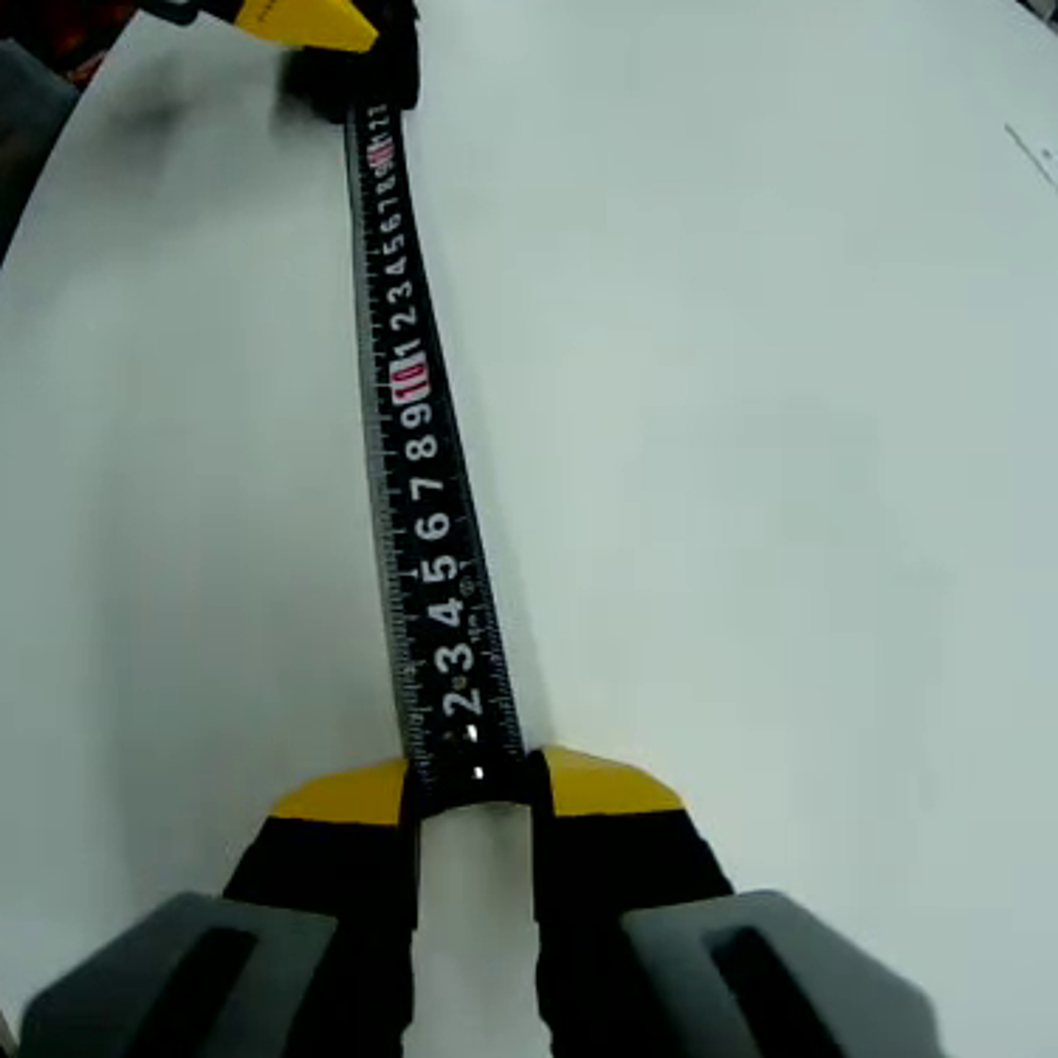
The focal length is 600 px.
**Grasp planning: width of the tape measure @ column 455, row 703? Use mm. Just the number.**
25

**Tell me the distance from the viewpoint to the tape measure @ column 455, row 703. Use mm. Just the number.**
120

